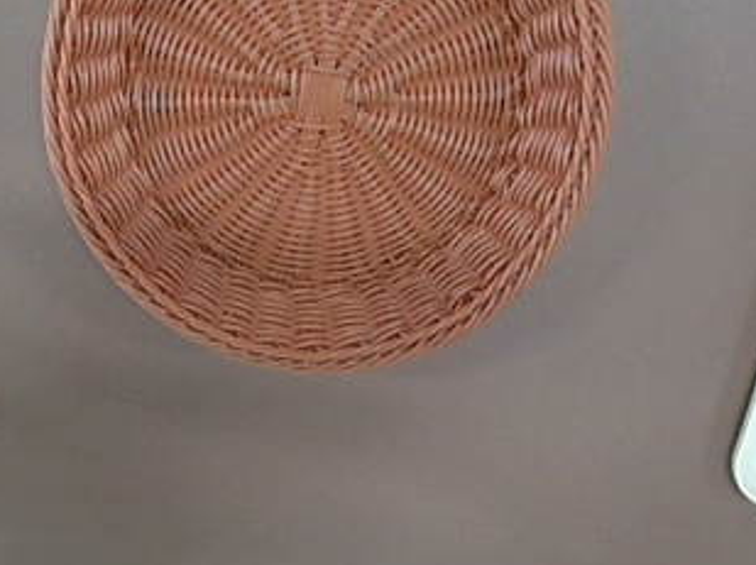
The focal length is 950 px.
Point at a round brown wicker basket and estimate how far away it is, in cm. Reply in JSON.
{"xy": [326, 77], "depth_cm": 52.3}
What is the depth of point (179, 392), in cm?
60.2
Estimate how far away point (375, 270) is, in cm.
55.8
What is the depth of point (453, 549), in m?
0.635
